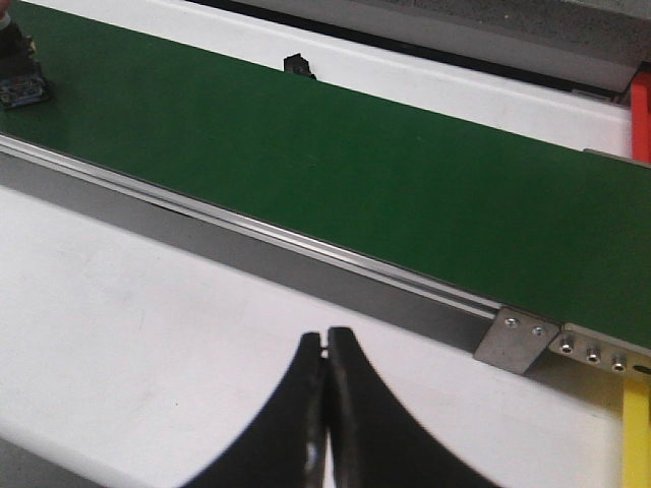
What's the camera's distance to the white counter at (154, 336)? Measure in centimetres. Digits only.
34.5
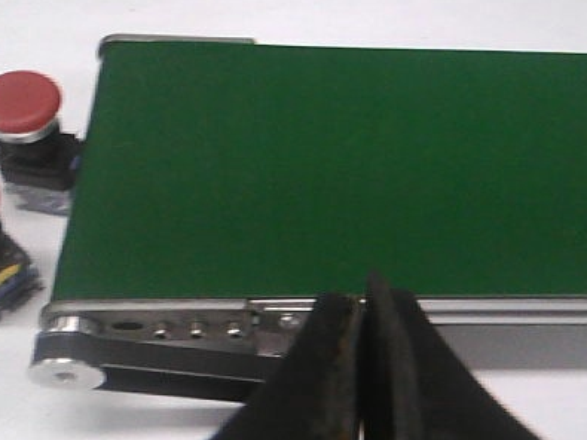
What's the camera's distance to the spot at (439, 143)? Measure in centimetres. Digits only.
34.6
